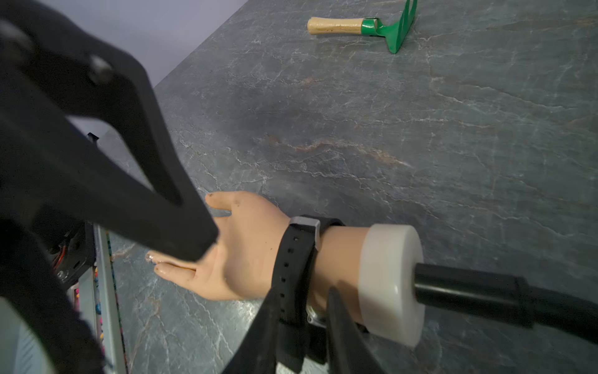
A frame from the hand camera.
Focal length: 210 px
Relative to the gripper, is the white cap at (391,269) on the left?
No.
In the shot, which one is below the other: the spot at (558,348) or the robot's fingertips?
The spot at (558,348).
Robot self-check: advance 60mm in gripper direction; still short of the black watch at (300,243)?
No.
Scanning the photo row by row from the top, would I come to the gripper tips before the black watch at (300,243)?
No.
